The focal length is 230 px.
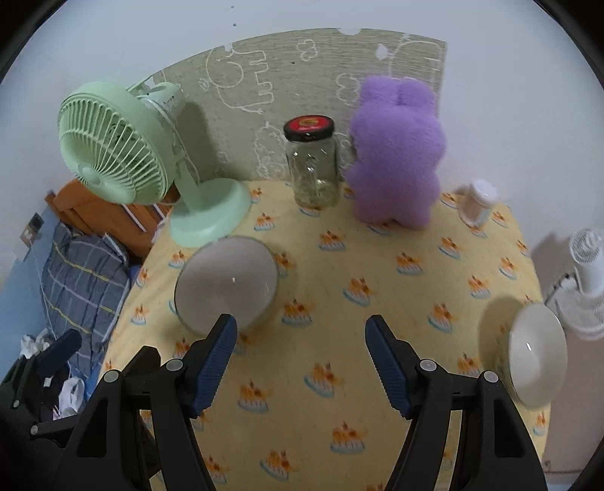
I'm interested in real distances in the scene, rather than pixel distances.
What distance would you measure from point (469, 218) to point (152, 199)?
49.7 cm

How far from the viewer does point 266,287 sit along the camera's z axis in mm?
240

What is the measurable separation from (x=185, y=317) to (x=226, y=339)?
158 millimetres

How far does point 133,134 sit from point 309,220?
0.282 m

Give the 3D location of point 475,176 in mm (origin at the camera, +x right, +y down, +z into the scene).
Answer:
(333, -157, 331)

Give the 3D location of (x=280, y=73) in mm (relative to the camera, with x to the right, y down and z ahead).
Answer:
(-30, -283, 272)

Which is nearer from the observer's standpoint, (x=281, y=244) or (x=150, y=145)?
(x=150, y=145)

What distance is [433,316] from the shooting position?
252mm

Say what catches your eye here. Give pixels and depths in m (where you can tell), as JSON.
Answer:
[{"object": "glass jar", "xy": [311, 162]}, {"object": "purple plush toy", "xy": [396, 158], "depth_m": 0.262}]

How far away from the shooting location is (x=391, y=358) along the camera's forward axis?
81 millimetres

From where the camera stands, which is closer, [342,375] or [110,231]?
[342,375]

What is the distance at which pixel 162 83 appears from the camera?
0.240 m

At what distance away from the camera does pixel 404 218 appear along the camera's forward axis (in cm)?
31.7

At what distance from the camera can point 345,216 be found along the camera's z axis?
1.195 feet

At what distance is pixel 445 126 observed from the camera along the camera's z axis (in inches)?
10.99

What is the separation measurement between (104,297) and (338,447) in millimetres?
880

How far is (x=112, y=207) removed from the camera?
1.931 feet

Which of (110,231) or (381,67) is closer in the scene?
(381,67)
